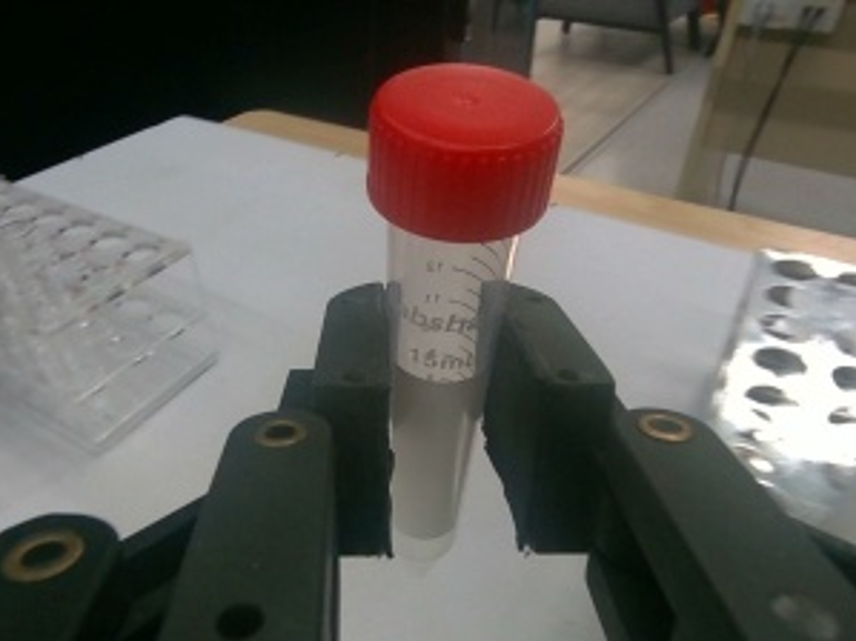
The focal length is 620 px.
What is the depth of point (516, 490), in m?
0.087
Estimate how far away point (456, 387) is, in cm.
8.9
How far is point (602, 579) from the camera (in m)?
0.079
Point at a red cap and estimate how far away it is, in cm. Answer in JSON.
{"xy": [465, 124], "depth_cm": 6.2}
